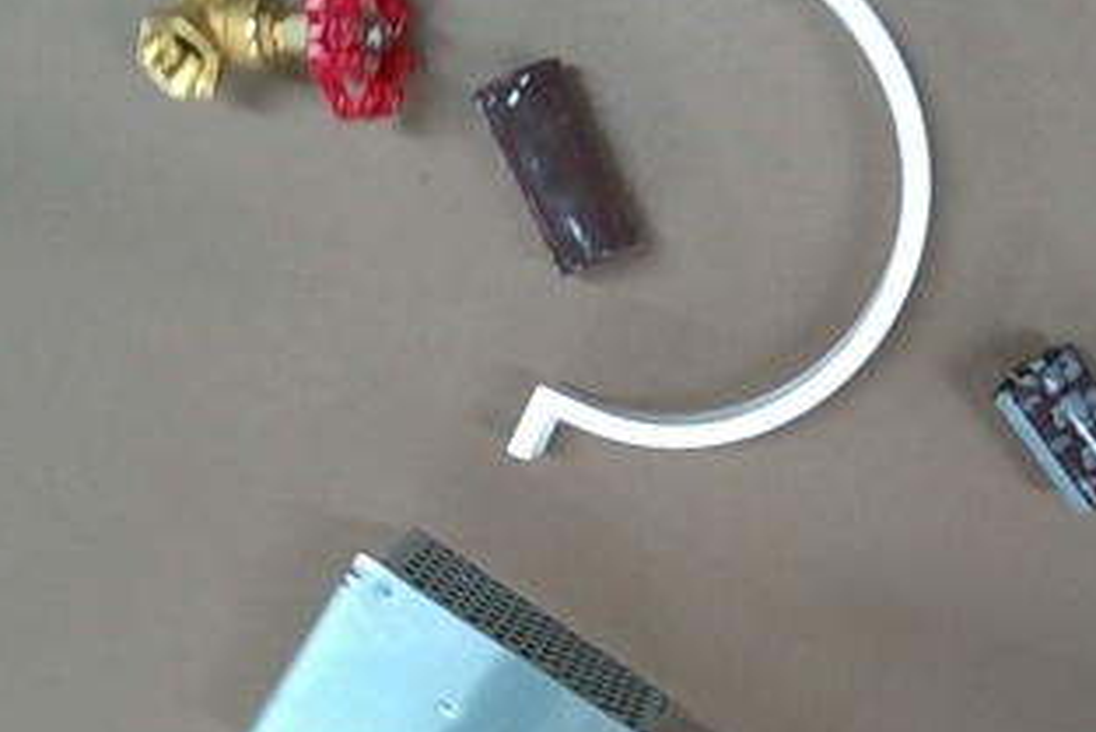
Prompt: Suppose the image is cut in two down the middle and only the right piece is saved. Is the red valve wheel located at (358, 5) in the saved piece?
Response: no

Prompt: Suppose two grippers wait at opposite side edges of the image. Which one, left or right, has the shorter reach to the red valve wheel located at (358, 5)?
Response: left

